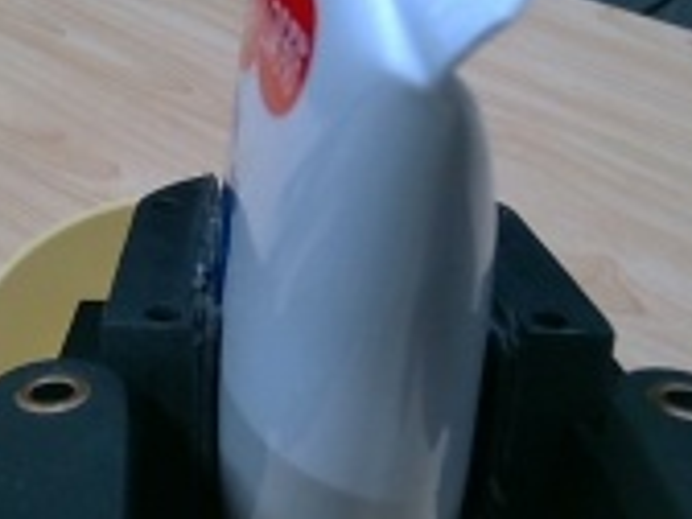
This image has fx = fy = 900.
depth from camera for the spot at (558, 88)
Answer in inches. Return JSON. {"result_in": 16.4}
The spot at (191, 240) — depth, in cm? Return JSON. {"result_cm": 9.2}
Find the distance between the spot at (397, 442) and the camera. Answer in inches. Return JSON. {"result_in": 2.9}
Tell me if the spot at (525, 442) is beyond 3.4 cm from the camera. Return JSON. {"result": true}
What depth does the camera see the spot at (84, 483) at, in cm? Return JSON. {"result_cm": 6.1}
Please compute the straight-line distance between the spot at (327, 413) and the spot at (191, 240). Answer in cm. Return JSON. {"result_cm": 2.9}
